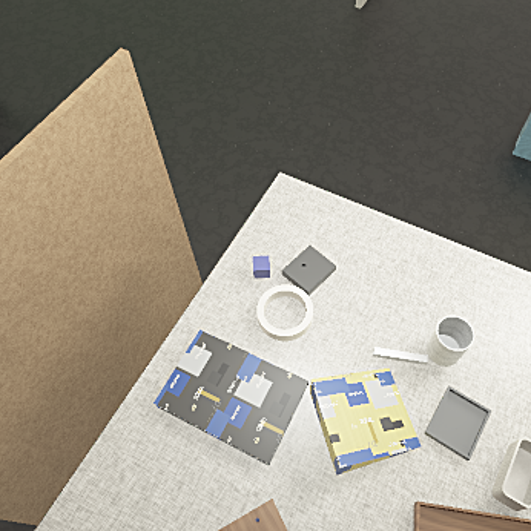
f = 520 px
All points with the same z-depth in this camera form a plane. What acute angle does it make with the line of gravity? 60 deg.
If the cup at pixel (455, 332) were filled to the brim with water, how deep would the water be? 7.3 cm.
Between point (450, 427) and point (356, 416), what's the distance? 15.9 cm.
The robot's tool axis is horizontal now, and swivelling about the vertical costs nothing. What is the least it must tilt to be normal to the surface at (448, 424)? 90 deg.
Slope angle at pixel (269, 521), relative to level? 0 deg.
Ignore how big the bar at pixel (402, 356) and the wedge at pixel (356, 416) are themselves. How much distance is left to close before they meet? 1.6 cm.
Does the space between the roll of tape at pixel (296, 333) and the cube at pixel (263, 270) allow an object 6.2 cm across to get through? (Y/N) N.
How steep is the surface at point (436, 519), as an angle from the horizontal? 0 deg.
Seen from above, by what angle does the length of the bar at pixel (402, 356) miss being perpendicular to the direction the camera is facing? 11 deg.
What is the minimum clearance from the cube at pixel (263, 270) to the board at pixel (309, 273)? 2.2 cm.
